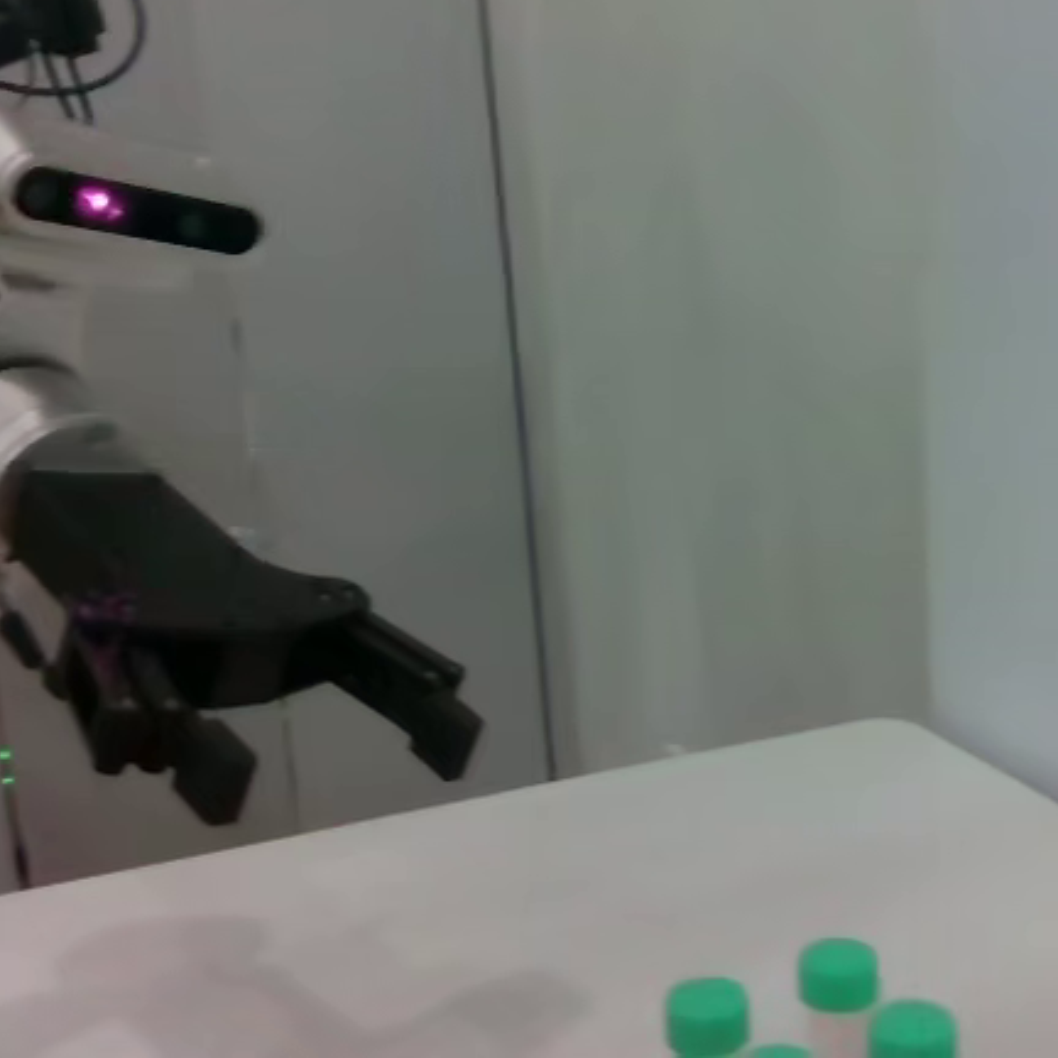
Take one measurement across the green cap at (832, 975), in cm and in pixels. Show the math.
True size ≈ 2.0 cm
Edge pixels: (799, 975), (877, 975)
Size in the image = 877 − 799 = 78 px
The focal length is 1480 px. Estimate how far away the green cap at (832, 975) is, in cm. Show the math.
Depth = focal length × true size ÷ size in the image = 1480 × 2.0 ÷ 78 = 37.9 cm
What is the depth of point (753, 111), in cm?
119.1
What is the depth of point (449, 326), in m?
1.698
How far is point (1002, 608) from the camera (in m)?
0.824
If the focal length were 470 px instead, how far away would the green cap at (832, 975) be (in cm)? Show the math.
Depth = focal length × true size ÷ size in the image = 470 × 2.0 ÷ 78 = 12.1 cm
